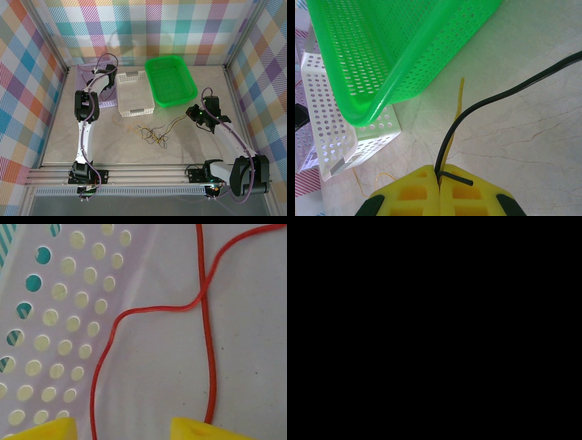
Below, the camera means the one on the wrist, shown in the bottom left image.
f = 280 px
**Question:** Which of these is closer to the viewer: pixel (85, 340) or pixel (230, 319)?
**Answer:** Comparing pixel (85, 340) with pixel (230, 319), the nearer to the camera is pixel (230, 319).

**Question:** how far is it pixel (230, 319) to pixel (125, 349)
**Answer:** Pixel (125, 349) lies at a distance from pixel (230, 319) of about 0.067 m.

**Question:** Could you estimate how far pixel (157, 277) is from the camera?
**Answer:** Pixel (157, 277) lies at roughly 0.173 m from the camera.

